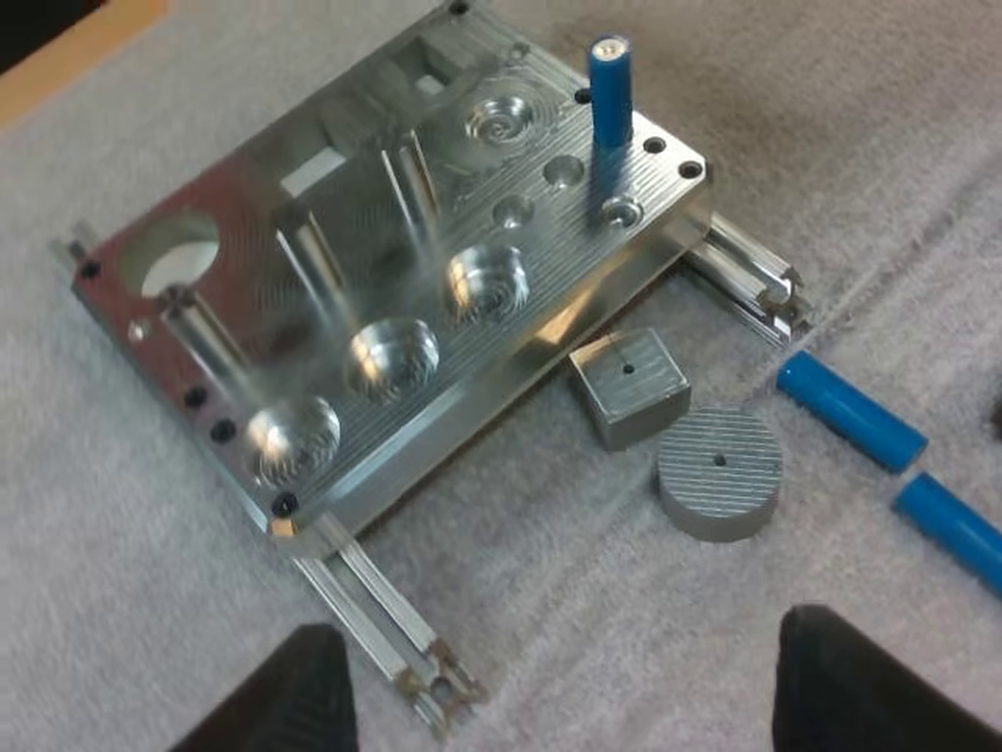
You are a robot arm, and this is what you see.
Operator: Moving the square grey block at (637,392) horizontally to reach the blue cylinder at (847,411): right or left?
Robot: right
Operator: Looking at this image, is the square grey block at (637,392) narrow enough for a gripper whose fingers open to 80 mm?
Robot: yes
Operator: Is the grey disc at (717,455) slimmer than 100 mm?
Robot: yes
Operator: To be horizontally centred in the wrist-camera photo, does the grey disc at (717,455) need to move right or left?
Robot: left
